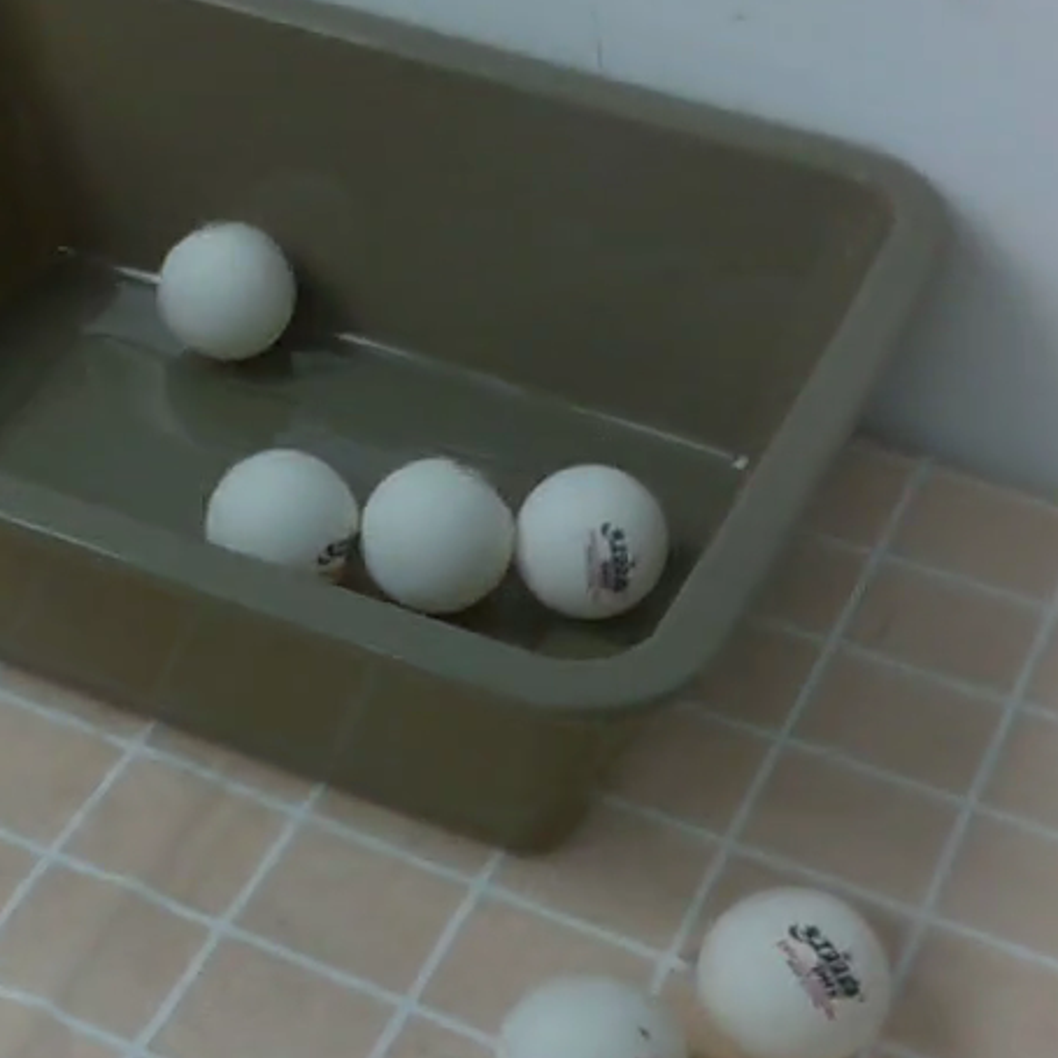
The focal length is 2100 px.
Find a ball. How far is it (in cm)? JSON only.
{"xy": [791, 966], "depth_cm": 44.0}
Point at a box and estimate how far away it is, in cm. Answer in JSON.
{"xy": [617, 268], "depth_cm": 59.4}
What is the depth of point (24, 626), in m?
0.520
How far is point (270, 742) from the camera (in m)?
0.517
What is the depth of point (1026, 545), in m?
0.582
